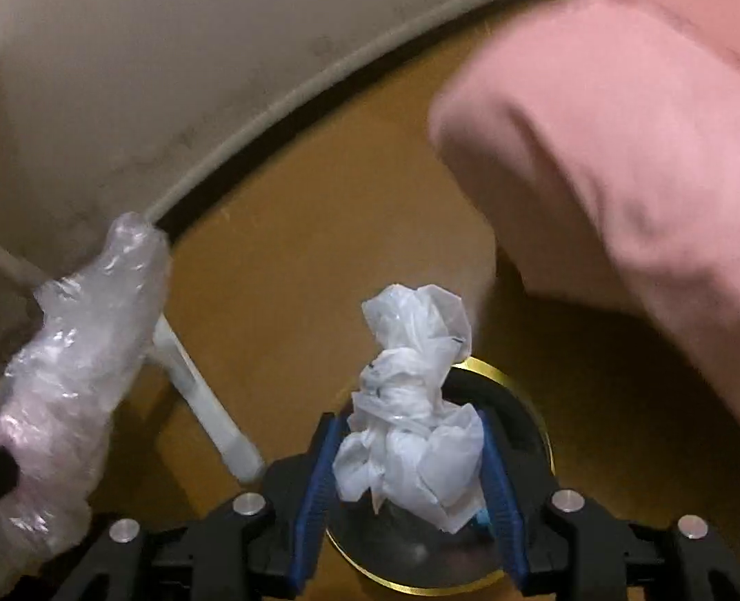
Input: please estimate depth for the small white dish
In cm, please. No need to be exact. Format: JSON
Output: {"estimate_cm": null}
Input: At which pixel can you see the gold-rimmed black bin, and how far away, in cm? Format: JSON
Output: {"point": [517, 414], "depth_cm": 41}
Input: Which is nearer to the camera, would you say: pixel (691,283) or pixel (232,369)? Format: JSON
Output: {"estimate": "pixel (691,283)"}
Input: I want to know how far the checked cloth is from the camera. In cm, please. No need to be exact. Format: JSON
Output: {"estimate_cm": null}
